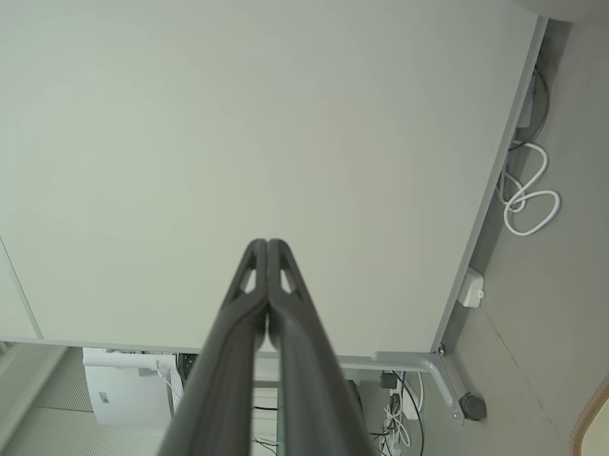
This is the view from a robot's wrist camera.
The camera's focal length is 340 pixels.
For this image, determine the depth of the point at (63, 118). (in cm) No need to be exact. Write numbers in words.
sixty-four centimetres
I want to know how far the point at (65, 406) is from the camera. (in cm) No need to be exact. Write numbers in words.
two hundred forty-one centimetres
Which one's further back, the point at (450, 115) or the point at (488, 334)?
the point at (488, 334)
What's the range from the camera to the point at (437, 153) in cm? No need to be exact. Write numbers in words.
seventy-three centimetres
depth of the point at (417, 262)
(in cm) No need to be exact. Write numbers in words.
eighty-seven centimetres
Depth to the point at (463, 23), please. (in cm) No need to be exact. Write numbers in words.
sixty-two centimetres
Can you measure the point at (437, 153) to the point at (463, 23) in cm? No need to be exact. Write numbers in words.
twenty-four centimetres
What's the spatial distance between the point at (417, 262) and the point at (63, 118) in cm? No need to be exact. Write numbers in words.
eighty-six centimetres
